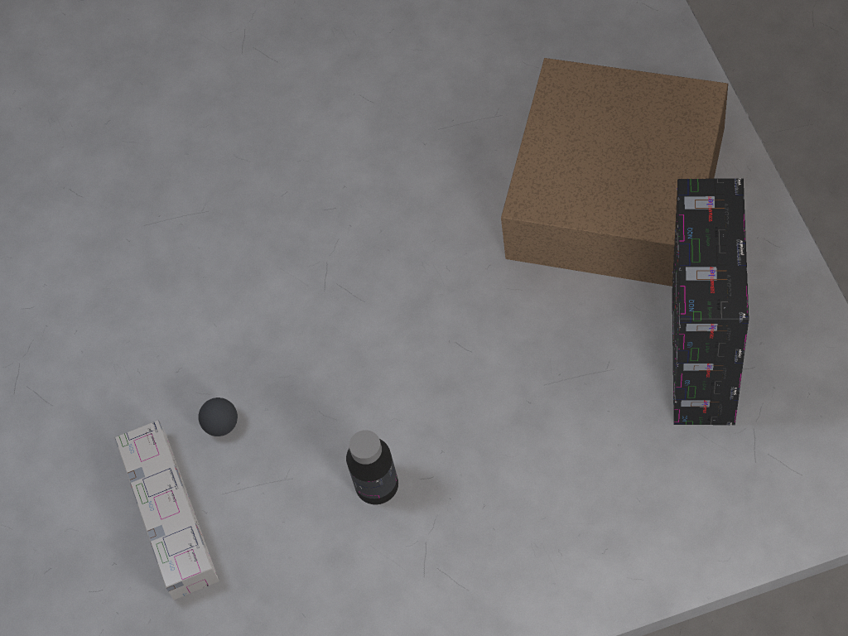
When you look at this picture and think about how far things are from the camera, which would you say is nearer, the point at (740, 605) or the ball at (218, 416)?
=> ball at (218, 416)
how far between the box at (709, 301) and the point at (585, 210)
In m, please.
=> 0.25
Give me the range from the camera to the box at (709, 301). In m, please.
=> 1.55
Find the distance between the point at (528, 260) and the camera. In m, please.
=> 1.83
What's the camera's distance to the point at (767, 529) (m)?
=> 1.66
Guess how far the point at (710, 393) is from the lens. In m, please.
=> 1.66
Depth estimate for the point at (664, 160), please. In m, please.
=> 1.78
